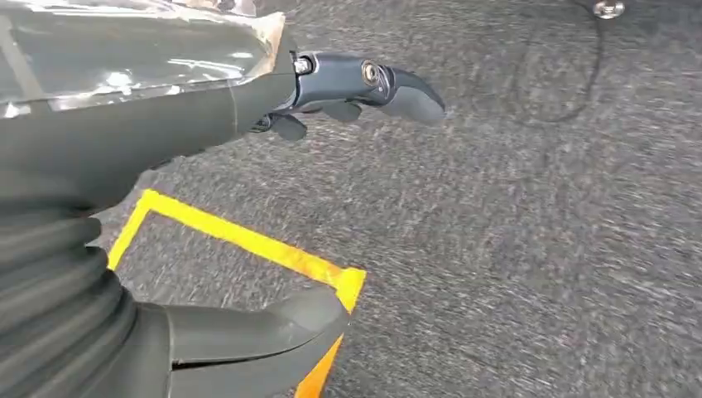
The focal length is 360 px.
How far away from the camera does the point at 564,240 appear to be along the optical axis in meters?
0.272

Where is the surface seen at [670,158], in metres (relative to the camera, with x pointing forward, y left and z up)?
(0.259, -0.233, 0.031)

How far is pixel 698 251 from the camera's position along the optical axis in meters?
0.242

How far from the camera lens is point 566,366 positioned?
255 mm

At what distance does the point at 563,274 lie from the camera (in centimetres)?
26.8

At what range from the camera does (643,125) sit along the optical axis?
269mm

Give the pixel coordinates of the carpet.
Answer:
(538,249)

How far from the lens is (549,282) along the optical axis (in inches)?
10.60

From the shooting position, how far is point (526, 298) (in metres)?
0.272

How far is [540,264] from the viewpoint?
274mm
